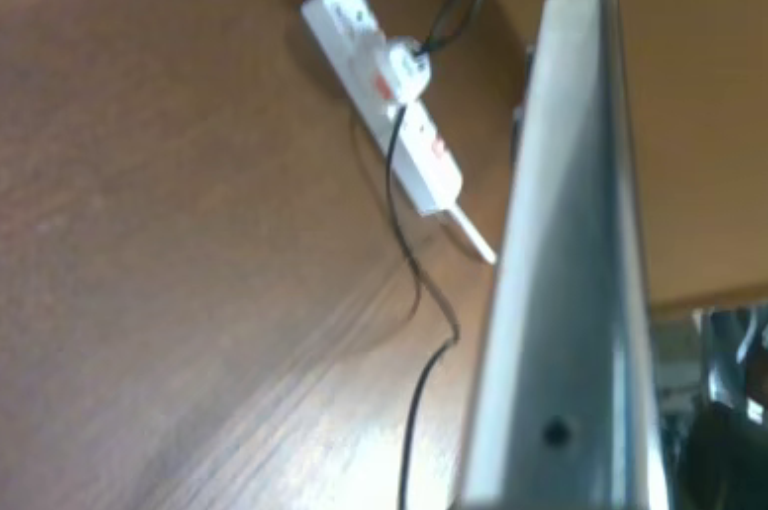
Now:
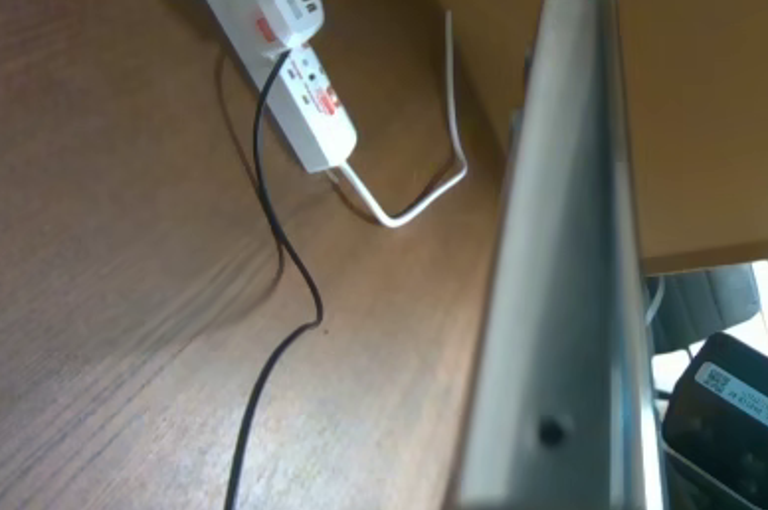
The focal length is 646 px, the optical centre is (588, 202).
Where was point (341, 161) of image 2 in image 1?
[449, 202]
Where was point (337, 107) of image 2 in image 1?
[444, 153]
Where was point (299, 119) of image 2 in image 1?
[412, 166]
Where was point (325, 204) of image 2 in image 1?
[437, 243]
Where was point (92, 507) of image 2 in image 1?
[262, 508]
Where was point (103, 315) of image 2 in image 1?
[264, 341]
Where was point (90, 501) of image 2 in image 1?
[260, 502]
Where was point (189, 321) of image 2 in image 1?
[330, 347]
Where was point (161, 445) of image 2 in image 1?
[312, 457]
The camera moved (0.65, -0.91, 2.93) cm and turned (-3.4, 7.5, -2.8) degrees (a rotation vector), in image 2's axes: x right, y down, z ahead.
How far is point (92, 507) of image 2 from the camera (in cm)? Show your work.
Match in image 1: (262, 508)
Lens distortion: too large to triangulate
Depth by eye: about 31.9 cm
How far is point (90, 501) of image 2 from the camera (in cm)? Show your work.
Match in image 1: (260, 502)
Lens distortion: too large to triangulate
Depth by eye: about 31.9 cm
